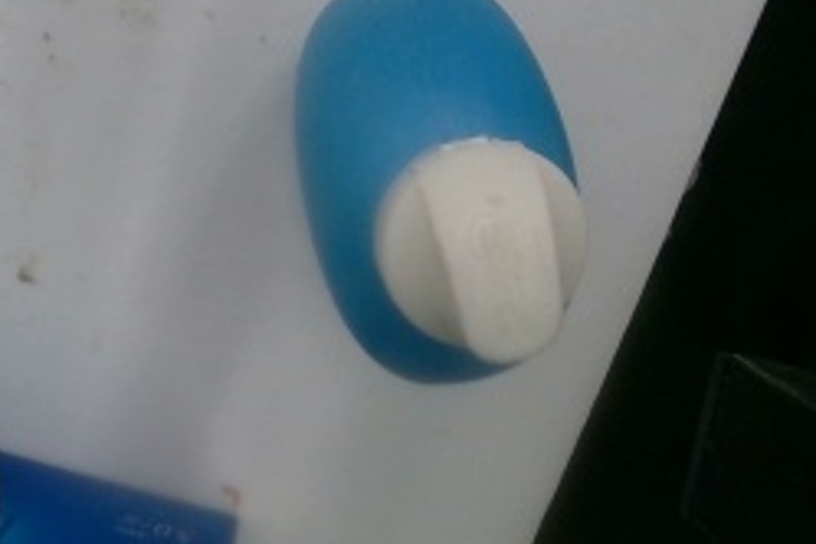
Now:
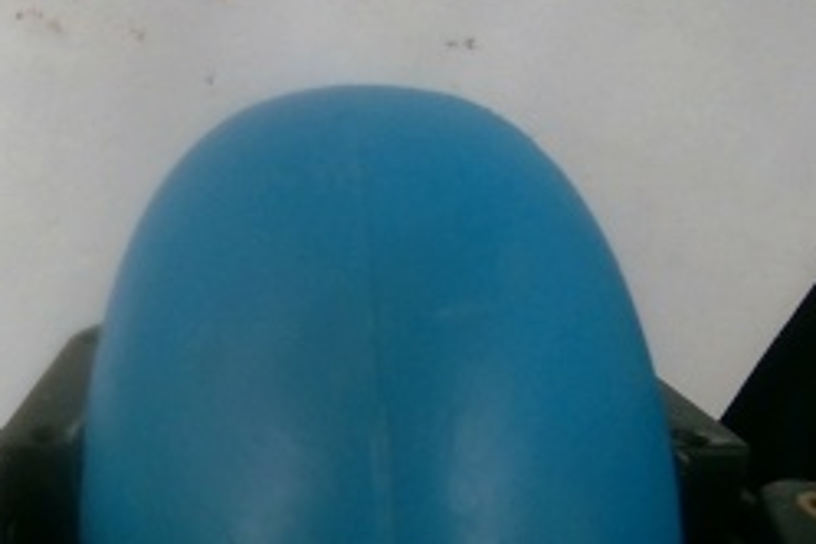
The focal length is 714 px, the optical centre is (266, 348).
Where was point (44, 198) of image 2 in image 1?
[151, 144]
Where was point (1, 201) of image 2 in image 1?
[120, 152]
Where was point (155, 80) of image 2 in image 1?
[223, 46]
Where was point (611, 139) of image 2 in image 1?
[551, 39]
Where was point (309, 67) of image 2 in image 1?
hidden
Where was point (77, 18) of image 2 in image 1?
[163, 10]
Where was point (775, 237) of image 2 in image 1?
[679, 93]
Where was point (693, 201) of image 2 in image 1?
[617, 75]
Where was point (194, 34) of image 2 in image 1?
[248, 9]
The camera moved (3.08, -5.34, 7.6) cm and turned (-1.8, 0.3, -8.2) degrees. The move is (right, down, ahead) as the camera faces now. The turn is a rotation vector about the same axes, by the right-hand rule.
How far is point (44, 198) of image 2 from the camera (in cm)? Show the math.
Same point in image 1: (151, 144)
Lens distortion: small
Corrected for the turn = (151, 144) rotated by (1.8, -0.3, 8.2) degrees = (178, 105)
Disparity in x = 178 - 44 = 134 px
Pixels from centre = 178 - 266 = -88 px
Depth = (focal length * move right - pixels from centre * move ahead) / disparity = (714 * 3.08 - (-88) * 7.6) / 134 = (2199.12 - (-668.8)) / 134 = 2867.92 / 134 = 21.4 cm
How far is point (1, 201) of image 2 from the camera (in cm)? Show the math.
Same point in image 1: (120, 152)
Lens distortion: small
Corrected for the turn = (120, 152) rotated by (1.8, -0.3, 8.2) degrees = (146, 108)
Disparity in x = 146 - 1 = 145 px
Pixels from centre = 146 - 266 = -120 px
Depth = (focal length * move right - pixels from centre * move ahead) / disparity = (714 * 3.08 - (-120) * 7.6) / 145 = (2199.12 - (-912)) / 145 = 3111.12 / 145 = 21.5 cm
